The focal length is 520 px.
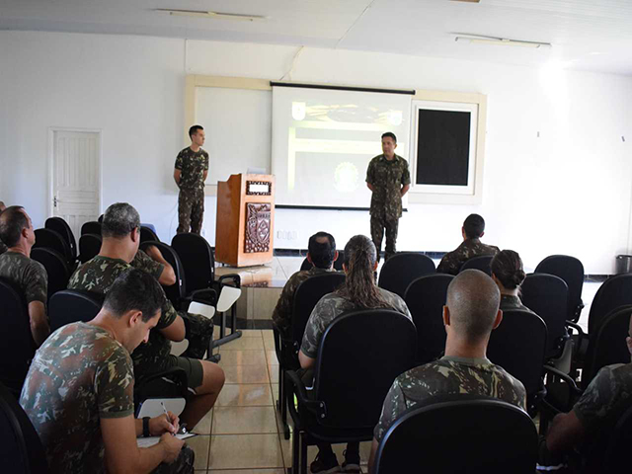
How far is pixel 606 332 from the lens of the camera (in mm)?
2139

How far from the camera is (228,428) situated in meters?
2.67

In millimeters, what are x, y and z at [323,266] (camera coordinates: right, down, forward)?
(39, 155, 2748)

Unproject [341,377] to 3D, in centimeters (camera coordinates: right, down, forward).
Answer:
(9, 50, 183)

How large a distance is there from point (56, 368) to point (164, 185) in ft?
22.9

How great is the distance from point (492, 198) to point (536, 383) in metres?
7.16

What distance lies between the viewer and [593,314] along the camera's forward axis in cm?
305

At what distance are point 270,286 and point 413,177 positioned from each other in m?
4.35

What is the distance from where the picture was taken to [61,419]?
1276 millimetres

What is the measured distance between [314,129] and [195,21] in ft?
7.94

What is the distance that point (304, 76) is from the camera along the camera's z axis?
8.13 meters

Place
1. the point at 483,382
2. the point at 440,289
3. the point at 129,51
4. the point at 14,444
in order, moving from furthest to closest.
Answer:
1. the point at 129,51
2. the point at 440,289
3. the point at 483,382
4. the point at 14,444

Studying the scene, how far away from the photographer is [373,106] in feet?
27.4

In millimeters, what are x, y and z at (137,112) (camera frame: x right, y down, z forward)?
(-2712, -1901, 7875)

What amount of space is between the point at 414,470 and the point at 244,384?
2.34m

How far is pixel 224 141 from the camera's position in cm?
800

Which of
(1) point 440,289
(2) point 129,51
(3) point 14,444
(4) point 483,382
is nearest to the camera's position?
(3) point 14,444

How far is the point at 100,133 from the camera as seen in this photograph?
309 inches

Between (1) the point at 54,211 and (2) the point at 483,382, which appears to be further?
(1) the point at 54,211

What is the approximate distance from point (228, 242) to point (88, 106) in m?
3.57

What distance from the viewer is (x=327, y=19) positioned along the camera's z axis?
21.6ft

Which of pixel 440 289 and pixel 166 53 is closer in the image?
pixel 440 289

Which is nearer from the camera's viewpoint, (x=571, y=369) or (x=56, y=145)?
(x=571, y=369)
